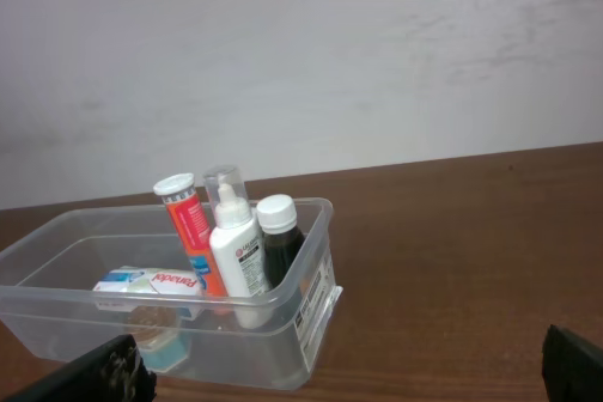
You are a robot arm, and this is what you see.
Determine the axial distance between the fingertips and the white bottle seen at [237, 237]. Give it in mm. 203 mm.
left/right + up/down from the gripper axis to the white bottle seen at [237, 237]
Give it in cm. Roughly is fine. 7 cm to the left; 8 cm down.
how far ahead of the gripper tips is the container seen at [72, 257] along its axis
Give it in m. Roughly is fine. 0.29 m.
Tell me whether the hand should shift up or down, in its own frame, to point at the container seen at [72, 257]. Down.
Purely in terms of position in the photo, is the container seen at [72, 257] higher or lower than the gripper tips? Higher.
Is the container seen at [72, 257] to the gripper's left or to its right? Left.
